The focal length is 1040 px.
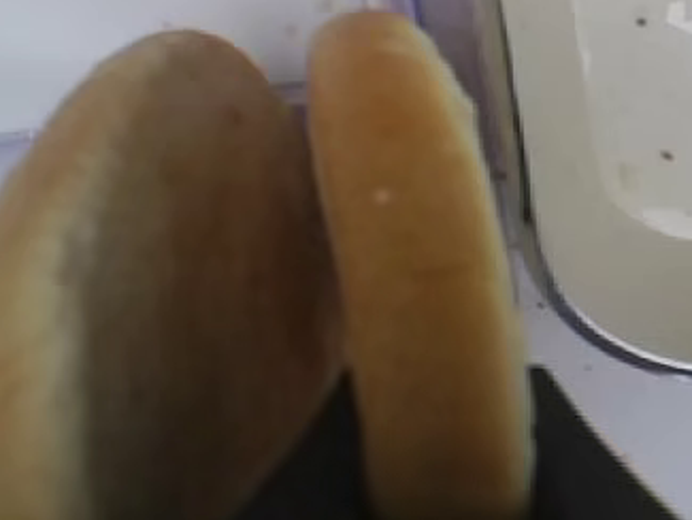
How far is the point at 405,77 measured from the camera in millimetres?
98

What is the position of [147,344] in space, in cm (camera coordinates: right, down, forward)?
(-2.0, 0.9, 11.0)

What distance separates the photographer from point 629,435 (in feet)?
0.658

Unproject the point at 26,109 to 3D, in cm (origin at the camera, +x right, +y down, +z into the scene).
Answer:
(-5.4, -2.6, 18.4)

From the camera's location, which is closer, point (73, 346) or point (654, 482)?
point (73, 346)

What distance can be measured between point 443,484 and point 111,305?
0.038 meters

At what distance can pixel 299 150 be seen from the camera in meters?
0.161

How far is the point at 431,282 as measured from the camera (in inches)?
3.42

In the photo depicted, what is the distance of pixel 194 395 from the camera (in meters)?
0.119

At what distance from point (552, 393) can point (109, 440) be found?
4.4 cm

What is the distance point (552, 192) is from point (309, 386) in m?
0.049

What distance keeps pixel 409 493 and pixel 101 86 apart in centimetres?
5.9

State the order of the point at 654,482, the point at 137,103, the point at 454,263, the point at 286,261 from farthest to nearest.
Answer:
1. the point at 654,482
2. the point at 286,261
3. the point at 137,103
4. the point at 454,263

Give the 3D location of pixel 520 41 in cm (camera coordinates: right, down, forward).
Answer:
(2.7, -3.4, 15.7)

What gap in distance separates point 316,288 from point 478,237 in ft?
0.231

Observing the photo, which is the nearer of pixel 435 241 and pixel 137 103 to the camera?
pixel 435 241

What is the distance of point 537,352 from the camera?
0.194 meters

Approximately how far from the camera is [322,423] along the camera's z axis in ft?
0.337

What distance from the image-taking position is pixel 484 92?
0.166m

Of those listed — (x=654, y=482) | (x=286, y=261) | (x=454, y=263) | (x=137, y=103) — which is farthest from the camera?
(x=654, y=482)

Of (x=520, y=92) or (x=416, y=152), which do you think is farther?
(x=520, y=92)

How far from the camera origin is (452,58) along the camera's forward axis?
0.165m

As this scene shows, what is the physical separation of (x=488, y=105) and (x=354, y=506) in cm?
9.4
